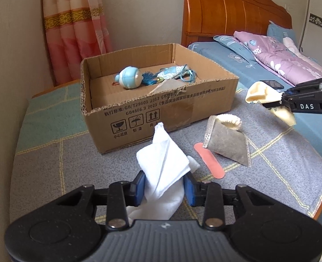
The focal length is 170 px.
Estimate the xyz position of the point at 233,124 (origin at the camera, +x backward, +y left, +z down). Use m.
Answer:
(-0.250, -0.117, -0.011)

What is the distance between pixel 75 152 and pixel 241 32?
1243 millimetres

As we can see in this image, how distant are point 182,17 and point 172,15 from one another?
3.68 inches

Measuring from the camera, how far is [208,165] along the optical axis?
0.735 feet

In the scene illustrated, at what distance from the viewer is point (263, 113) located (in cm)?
31.3

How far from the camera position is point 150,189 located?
5.16 inches

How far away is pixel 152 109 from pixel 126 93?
0.398 ft

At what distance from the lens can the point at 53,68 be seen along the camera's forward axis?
0.642 metres

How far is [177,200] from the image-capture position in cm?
13.5

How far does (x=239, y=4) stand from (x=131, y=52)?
139.0 cm

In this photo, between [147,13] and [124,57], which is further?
[147,13]

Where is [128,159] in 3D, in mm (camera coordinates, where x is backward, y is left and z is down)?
(-232, 46, 40)

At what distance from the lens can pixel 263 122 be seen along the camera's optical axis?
294 millimetres

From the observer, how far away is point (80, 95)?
13.86 inches

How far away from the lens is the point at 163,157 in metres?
0.142

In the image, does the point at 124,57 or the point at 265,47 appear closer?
the point at 124,57

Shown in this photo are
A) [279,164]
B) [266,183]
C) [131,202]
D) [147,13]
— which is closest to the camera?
[131,202]
